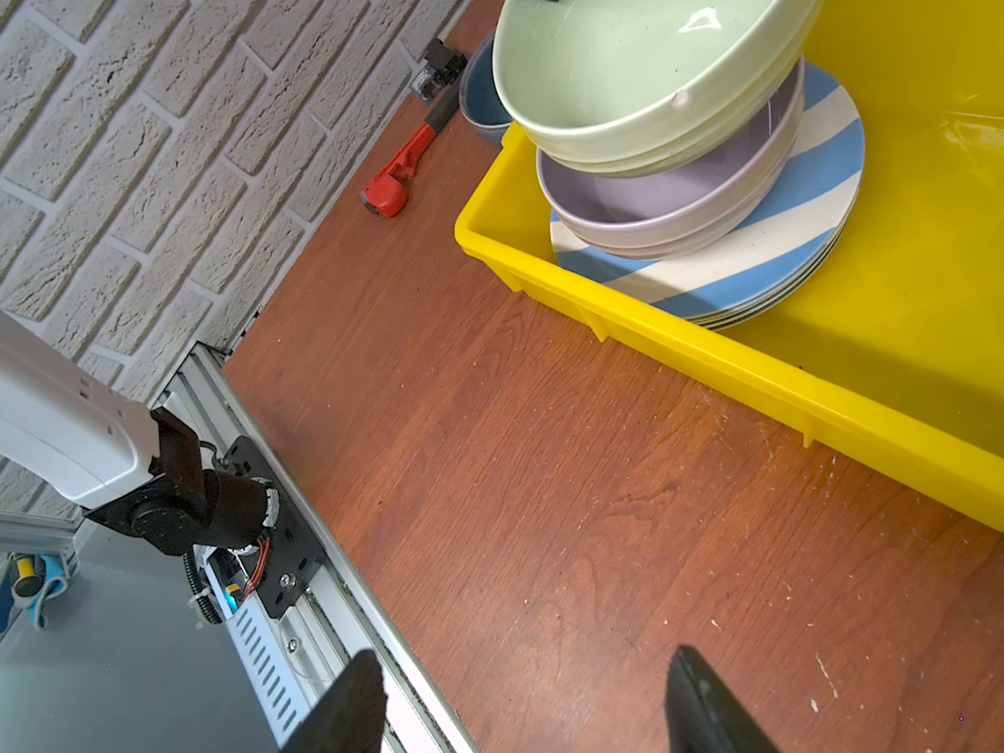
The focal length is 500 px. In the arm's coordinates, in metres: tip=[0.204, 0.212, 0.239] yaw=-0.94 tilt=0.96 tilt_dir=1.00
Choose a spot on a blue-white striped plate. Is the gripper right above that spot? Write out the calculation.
Blue-white striped plate: at (800, 215)
Going straight down, the gripper lands at: (709, 634)
Gap right in the image ≈ 0.092 m
Gap up in the image ≈ 0.214 m
Image right, in the arm's axes = (cos(yaw), sin(yaw)) = (cos(-0.94), sin(-0.94)) = (0.590, -0.808)
Image up, in the arm's axes = (-sin(yaw), cos(yaw)) = (0.808, 0.590)
Move = gap right × image right + gap up × image up = 0.092 × (0.590, -0.808) + 0.214 × (0.808, 0.590) = (0.227, 0.052) m
Goal = tip + move = (0.204, 0.212) + (0.227, 0.052) = (0.431, 0.264) m
Distance to move = √(0.227² + 0.052²) = 0.233 m
Lined up (within 0.02 m)? 0.233 ≥ 0.02, so no
